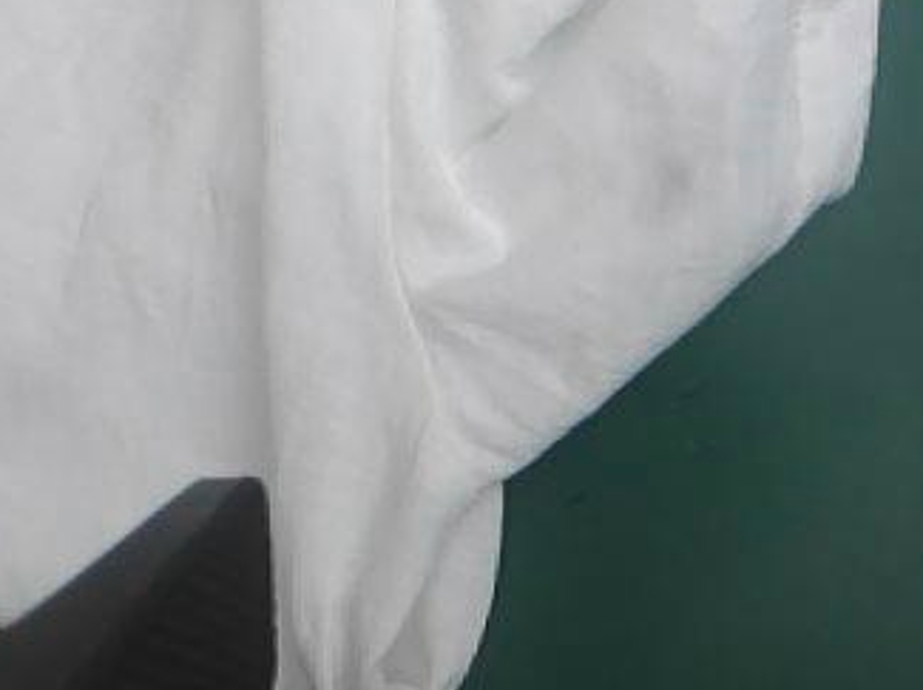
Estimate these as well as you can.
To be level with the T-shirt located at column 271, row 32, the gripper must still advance six inches.
